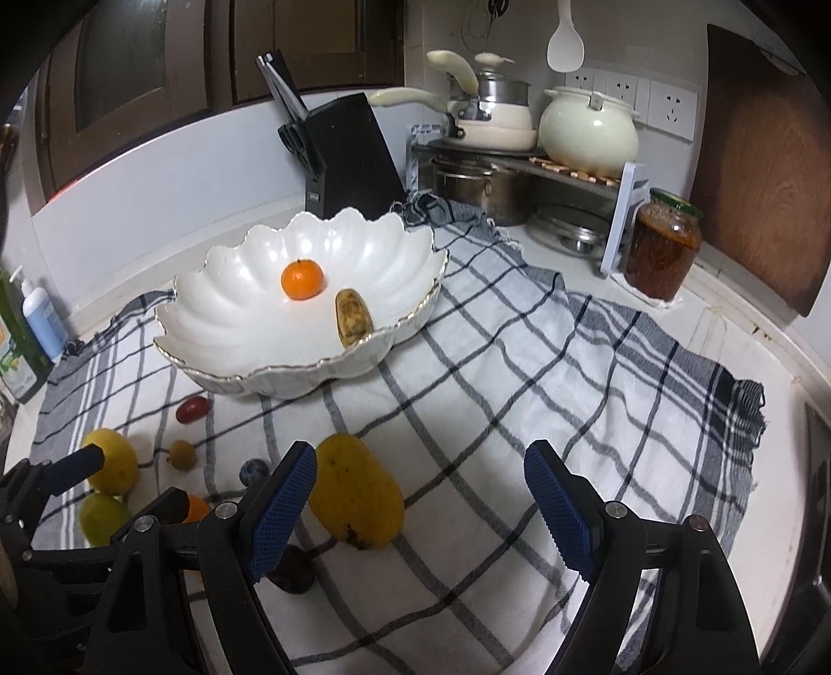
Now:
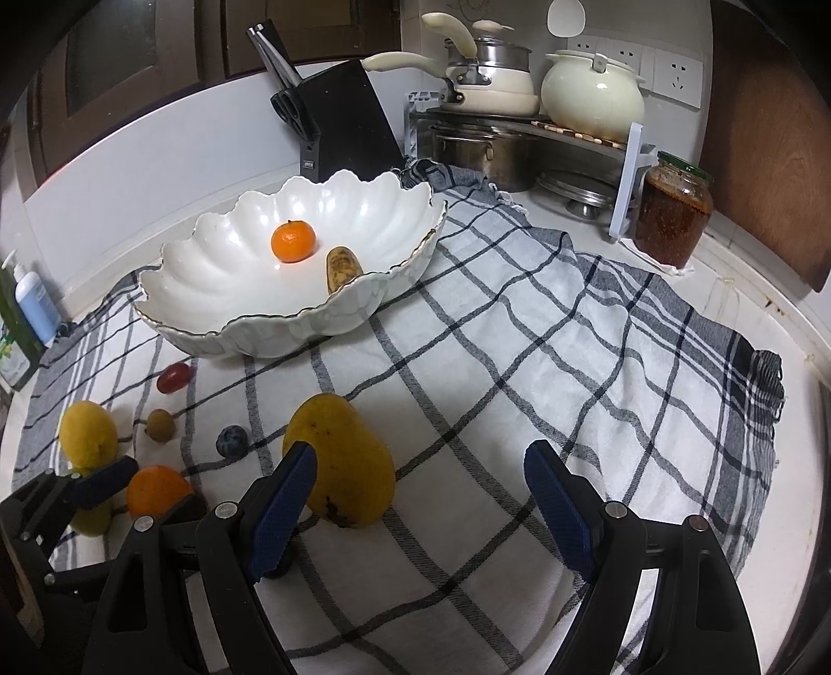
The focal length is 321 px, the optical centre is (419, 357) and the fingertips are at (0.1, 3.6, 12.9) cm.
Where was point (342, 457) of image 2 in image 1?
[358, 491]
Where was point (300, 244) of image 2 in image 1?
[309, 283]
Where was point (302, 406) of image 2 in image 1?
[321, 445]
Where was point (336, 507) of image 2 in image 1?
[355, 533]
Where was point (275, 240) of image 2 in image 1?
[285, 278]
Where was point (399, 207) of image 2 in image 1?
[402, 249]
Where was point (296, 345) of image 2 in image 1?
[312, 388]
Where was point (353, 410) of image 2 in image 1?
[365, 447]
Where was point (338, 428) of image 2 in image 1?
[354, 465]
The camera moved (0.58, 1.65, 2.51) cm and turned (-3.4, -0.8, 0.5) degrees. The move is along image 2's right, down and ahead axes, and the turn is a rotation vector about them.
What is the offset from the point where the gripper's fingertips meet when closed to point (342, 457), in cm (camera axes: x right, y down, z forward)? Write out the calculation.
In image 1: (358, 491)
Lens distortion: small
Corrected for the turn = (358, 491) rotated by (3.4, 0.8, -0.5) degrees = (365, 469)
Shift in x = 365 - 342 = 23 px
Pixels from centre = 365 - 419 = -54 px
Depth = (focal length * move right - pixels from centre * move ahead) / shift = (321 * 0.58 - (-54) * 2.51) / 23 = (186.18 - (-135.54)) / 23 = 321.72 / 23 = 14.0 cm
Right of the camera ≈ -3.6 cm
Down from the camera ≈ 4.7 cm
From the fingertips = (right, down, depth) - fingertips = (-3.6, 4.7, 14.0) - (0.1, 3.6, 12.9) = (-3.7, 1.1, 1.1) cm
If I closed now, would that point be between the fingertips? maybe
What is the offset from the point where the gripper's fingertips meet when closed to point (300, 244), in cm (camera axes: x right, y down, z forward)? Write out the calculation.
In image 1: (309, 283)
Lens distortion: too large to triangulate
Estimated depth ≈ 28.9 cm
Right of the camera ≈ -11.8 cm
Down from the camera ≈ -11.2 cm
From the fingertips = (right, down, depth) - fingertips = (-11.8, -11.2, 28.9) - (0.1, 3.6, 12.9) = (-11.9, -14.8, 16.0) cm
If I closed now, would that point be between the fingertips? no
